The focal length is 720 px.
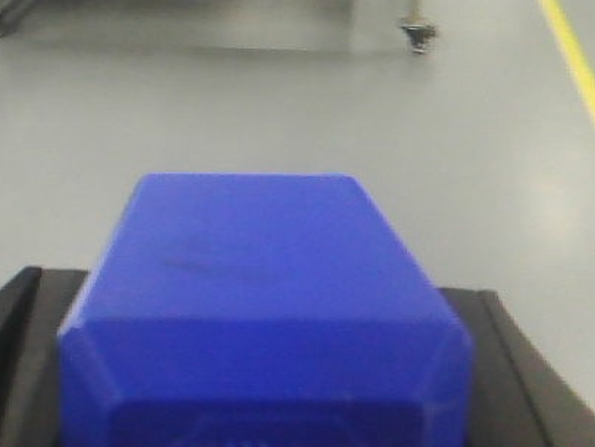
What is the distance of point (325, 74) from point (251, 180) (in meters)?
2.070

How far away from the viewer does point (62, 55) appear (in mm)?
2262

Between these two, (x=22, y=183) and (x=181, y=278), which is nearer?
(x=181, y=278)

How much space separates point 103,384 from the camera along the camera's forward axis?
0.241ft

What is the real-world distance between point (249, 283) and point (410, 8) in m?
2.237

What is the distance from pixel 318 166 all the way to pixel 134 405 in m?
1.727

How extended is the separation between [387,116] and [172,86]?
0.638m

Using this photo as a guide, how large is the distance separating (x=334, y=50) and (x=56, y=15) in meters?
1.020

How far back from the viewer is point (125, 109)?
2005 millimetres

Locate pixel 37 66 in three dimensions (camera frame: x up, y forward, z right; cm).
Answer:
(49.0, 220.0, -81.4)

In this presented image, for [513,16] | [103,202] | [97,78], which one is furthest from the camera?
[513,16]

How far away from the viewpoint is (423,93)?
81.02 inches

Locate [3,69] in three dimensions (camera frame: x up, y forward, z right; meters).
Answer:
(0.480, 2.195, -0.920)

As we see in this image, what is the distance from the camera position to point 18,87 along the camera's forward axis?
2.101m

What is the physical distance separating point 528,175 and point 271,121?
26.07 inches

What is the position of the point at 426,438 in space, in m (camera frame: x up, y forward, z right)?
(-0.022, 0.077, 0.013)

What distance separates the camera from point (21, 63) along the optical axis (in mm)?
2220

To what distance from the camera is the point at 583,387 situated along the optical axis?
130.3 cm

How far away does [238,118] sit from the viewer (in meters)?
1.967

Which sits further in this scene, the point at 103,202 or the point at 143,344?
the point at 103,202

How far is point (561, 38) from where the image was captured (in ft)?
7.546

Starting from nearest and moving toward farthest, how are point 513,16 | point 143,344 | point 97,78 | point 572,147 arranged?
point 143,344 < point 572,147 < point 97,78 < point 513,16

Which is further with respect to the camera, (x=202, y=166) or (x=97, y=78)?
(x=97, y=78)
